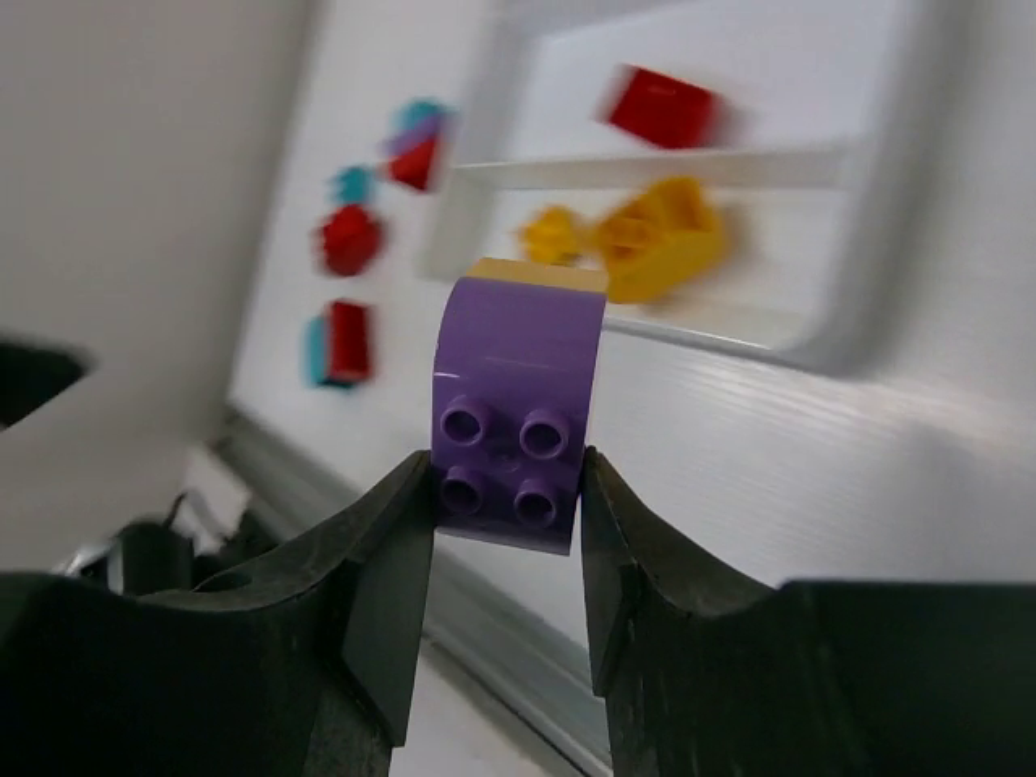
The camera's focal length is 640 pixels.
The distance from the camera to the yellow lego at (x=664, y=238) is 27.5 cm.
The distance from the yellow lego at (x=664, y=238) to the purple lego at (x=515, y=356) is 17.4 cm.
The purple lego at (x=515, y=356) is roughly 3.1 cm across.
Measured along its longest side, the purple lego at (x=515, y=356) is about 5.5 cm.
